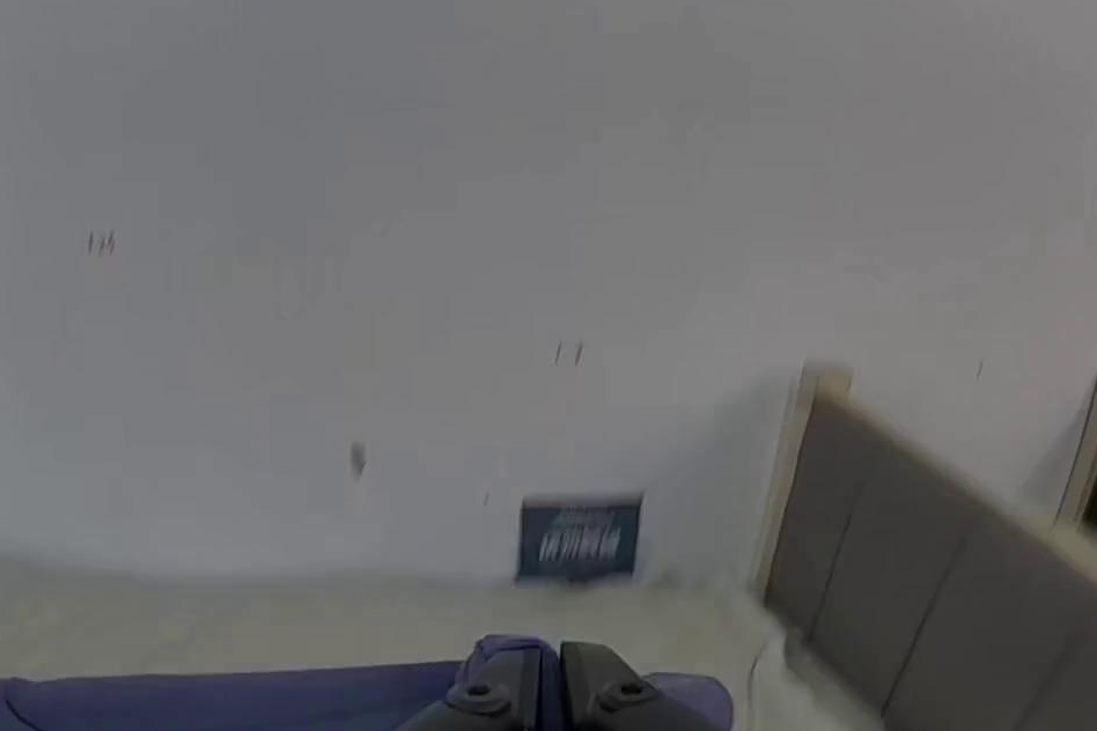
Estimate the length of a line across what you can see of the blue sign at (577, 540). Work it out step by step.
True size ≈ 17.0 cm
Edge pixels: (520, 542), (636, 538)
Size in pixels = √((636 - 520)² + (542 - 538)²) = 116 px
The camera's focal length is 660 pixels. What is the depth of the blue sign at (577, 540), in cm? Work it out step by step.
Depth = focal length × true size / size in pixels = 660 × 17.0 / 116 = 96.7 cm
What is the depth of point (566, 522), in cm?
90.6
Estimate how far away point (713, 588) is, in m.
0.886
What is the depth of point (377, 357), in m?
0.787
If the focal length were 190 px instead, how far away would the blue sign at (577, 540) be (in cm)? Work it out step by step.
Depth = focal length × true size / size in pixels = 190 × 17.0 / 116 = 27.8 cm
